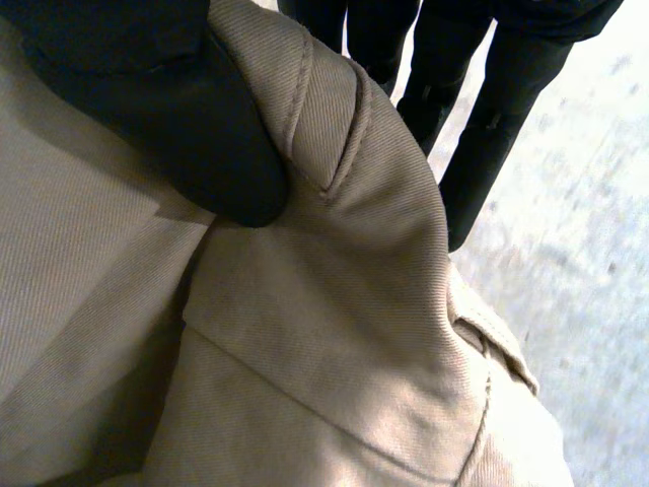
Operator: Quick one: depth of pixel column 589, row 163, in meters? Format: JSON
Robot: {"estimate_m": 0.591}
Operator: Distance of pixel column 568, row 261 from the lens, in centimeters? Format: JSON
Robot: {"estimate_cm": 57.8}
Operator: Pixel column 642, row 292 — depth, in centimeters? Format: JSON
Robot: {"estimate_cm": 54.6}
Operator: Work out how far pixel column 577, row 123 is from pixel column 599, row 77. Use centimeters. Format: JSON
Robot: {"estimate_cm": 7.9}
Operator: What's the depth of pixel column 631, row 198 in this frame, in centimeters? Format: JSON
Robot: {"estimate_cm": 56.8}
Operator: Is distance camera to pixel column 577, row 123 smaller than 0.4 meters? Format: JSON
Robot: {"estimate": false}
